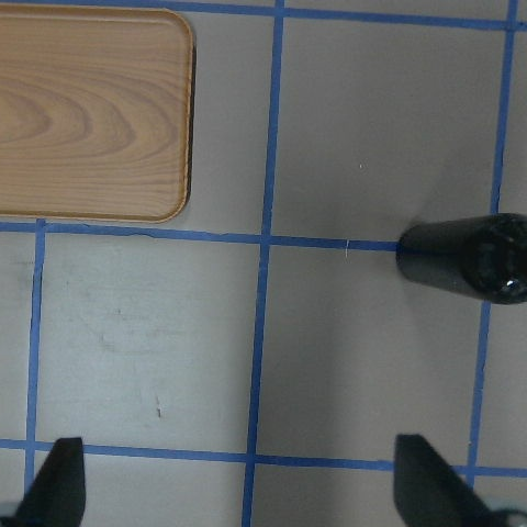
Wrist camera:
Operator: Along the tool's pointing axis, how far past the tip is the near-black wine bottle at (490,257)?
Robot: Roughly 22.3 cm
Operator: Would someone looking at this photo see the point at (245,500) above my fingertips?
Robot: No
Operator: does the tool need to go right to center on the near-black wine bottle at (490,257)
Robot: Yes
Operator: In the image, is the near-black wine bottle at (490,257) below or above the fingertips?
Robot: Above
